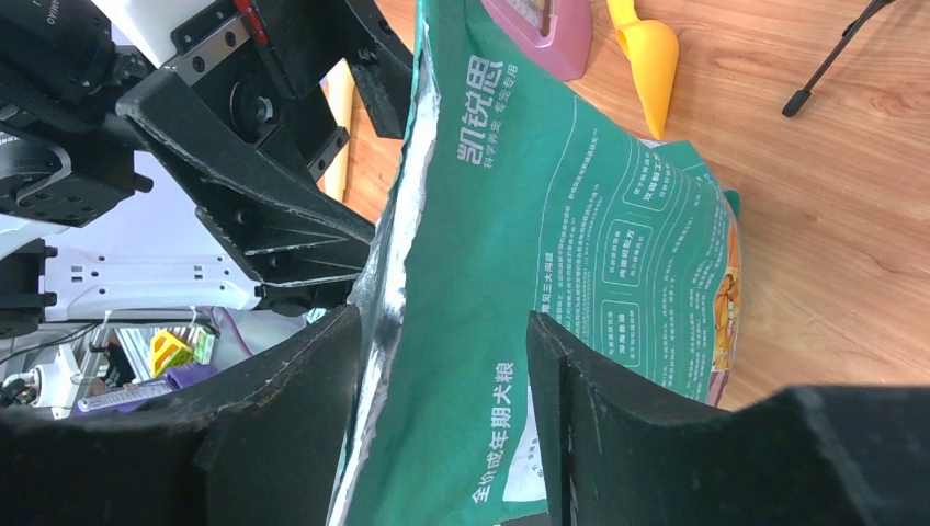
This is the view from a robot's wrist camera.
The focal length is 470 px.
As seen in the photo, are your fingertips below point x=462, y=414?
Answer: no
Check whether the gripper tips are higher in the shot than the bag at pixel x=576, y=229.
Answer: no
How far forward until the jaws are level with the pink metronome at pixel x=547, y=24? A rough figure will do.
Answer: about 0.40 m
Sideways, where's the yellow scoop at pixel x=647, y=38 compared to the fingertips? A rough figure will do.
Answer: 0.17 m to the right
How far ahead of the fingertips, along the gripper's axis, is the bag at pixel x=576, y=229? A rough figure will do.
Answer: about 0.05 m
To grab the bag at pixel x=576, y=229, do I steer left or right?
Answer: right
